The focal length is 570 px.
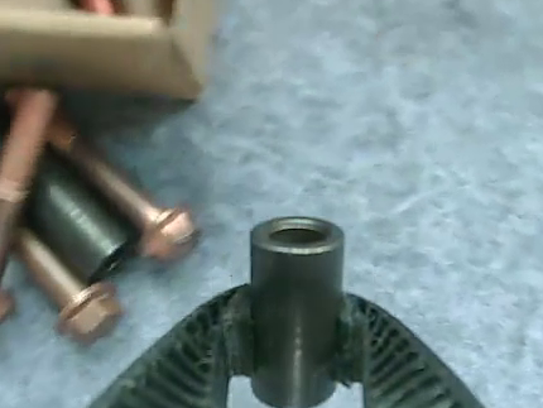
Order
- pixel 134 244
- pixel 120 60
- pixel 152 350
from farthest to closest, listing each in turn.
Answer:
pixel 134 244 → pixel 120 60 → pixel 152 350

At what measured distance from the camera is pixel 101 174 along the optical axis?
17.7 centimetres

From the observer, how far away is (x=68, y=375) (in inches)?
7.12

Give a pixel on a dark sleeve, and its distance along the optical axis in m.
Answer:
(294, 265), 0.104 m

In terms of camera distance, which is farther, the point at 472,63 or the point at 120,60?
the point at 472,63

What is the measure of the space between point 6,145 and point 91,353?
66mm

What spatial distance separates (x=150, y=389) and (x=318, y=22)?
0.436 ft

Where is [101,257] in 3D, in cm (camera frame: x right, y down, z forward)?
(-4.8, 1.5, 16.8)

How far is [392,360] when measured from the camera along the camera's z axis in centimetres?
10.1

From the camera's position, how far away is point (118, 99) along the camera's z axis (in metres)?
0.189

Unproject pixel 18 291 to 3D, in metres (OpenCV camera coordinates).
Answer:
(-0.077, 0.027, 0.185)

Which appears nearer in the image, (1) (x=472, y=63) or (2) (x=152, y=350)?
(2) (x=152, y=350)

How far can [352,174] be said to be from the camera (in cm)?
18.0

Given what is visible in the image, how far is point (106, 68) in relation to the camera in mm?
163

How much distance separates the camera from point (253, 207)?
0.596 ft

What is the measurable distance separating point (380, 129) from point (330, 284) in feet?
0.284

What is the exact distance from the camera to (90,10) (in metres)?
0.180

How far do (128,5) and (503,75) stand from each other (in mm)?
124
